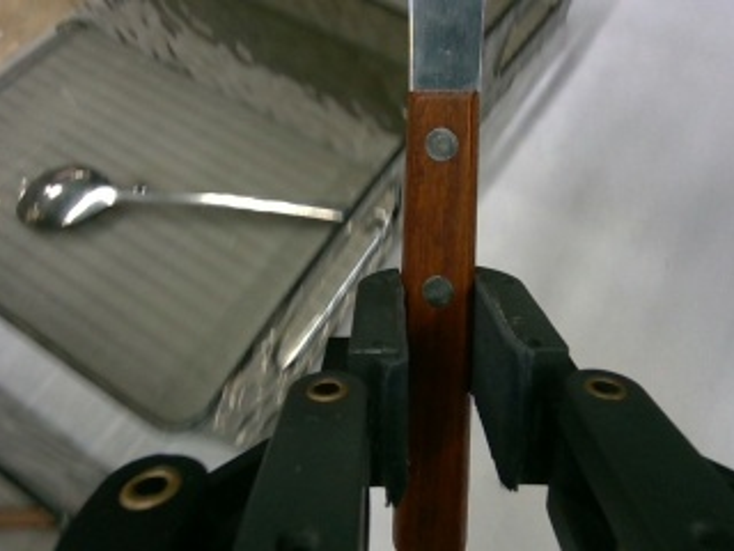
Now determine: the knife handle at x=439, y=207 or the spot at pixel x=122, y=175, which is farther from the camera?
the spot at pixel x=122, y=175

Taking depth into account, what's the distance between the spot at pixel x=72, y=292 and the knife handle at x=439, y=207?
approximately 219 millimeters

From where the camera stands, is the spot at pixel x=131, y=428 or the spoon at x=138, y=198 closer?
the spot at pixel x=131, y=428

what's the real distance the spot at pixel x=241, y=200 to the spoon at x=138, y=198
approximately 54 millimeters

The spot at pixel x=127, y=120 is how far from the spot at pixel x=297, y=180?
approximately 107 millimeters

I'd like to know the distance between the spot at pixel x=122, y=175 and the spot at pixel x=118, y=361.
approximately 102 millimeters

